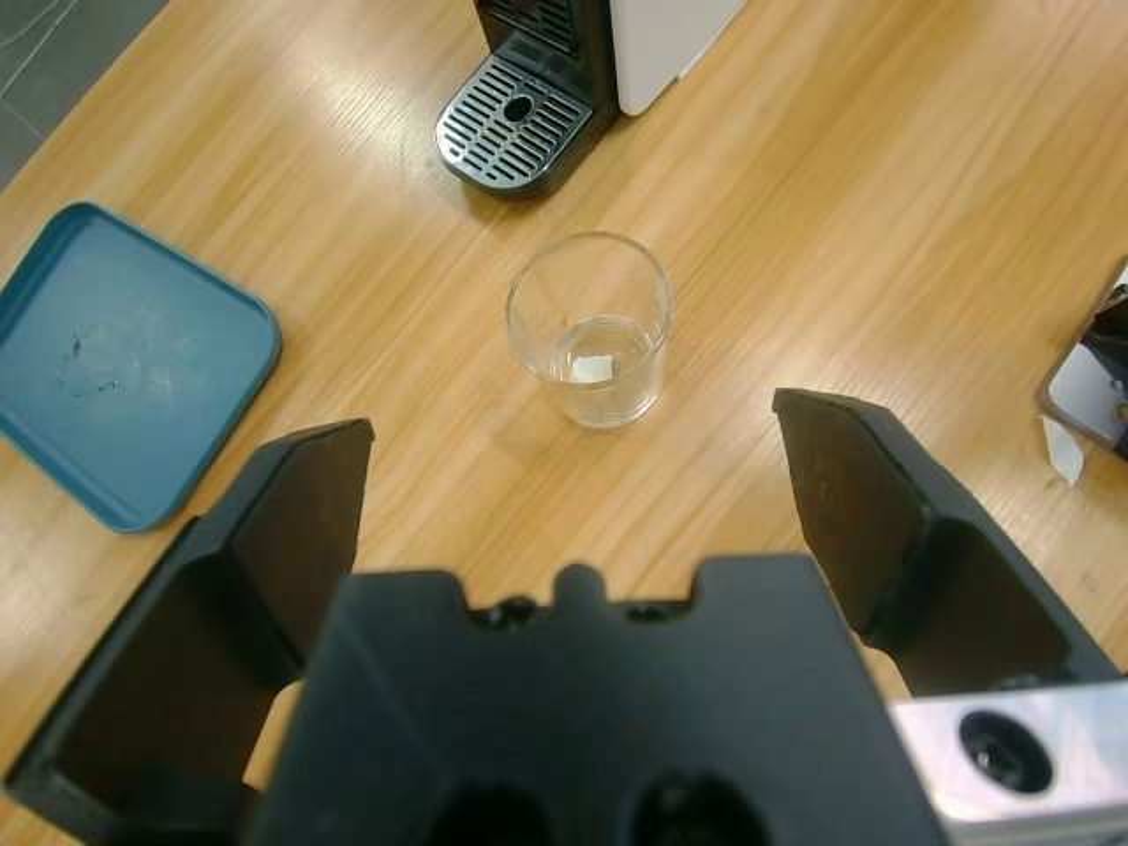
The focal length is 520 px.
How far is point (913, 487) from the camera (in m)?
0.077
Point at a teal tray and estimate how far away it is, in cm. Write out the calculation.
Position in the image: (117, 385)
Edges: (44, 469), (185, 258)
Span in pixels = √((185 − 44)² + (469 − 258)²) = 254 px
Real span ≈ 17.1 cm
Depth = focal length × real span ÷ span in pixels = 520 × 17.1 ÷ 254 = 35.0 cm
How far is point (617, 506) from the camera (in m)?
0.288
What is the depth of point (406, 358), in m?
0.325
